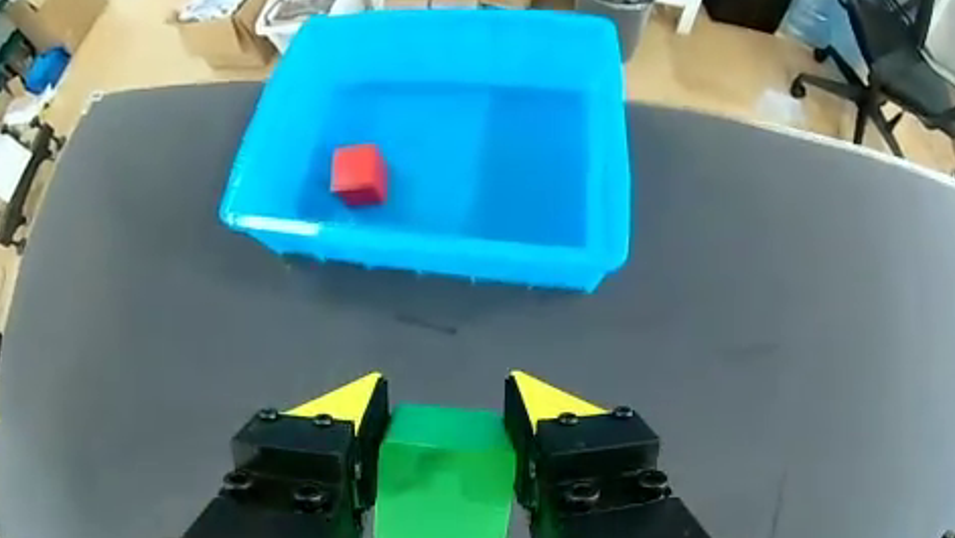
Q: Is the breadth of the red cube at pixel 359,185 smaller than 2 centimetres? (Y/N)
A: N
